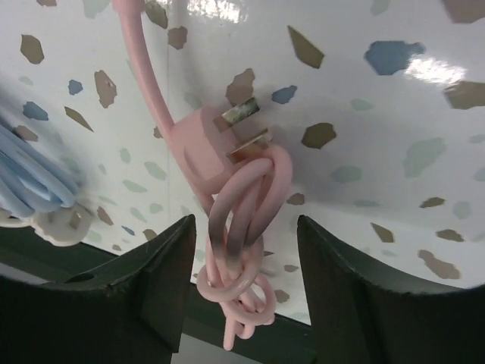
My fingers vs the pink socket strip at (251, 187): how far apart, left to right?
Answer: right: 0.003 m
